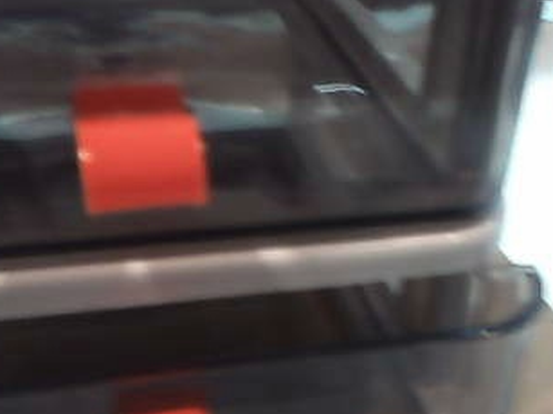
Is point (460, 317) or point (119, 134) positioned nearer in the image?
point (119, 134)

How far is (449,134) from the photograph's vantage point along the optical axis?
0.143m

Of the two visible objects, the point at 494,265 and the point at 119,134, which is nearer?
the point at 119,134

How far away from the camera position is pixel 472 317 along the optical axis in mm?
157

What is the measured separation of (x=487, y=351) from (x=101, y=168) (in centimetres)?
7.9

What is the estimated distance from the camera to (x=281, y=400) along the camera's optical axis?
148 mm

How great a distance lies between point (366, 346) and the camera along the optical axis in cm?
14.8

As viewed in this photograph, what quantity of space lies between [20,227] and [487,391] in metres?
0.090

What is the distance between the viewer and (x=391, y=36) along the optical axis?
5.31 inches

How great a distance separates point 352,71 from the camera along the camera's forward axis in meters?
0.137

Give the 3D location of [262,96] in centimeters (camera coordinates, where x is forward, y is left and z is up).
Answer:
(13.6, 0.2, 1.8)

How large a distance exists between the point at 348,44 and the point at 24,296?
0.066 meters

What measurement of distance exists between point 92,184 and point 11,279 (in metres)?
0.024

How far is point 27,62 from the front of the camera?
0.415 feet

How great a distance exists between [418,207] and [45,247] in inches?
2.54

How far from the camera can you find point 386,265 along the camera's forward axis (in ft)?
0.482

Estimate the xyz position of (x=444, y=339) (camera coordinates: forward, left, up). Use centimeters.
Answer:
(14.9, -3.1, -2.5)

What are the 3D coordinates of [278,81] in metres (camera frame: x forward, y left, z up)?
(0.136, 0.000, 0.020)

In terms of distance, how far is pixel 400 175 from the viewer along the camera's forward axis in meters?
0.145

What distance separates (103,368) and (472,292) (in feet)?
0.233
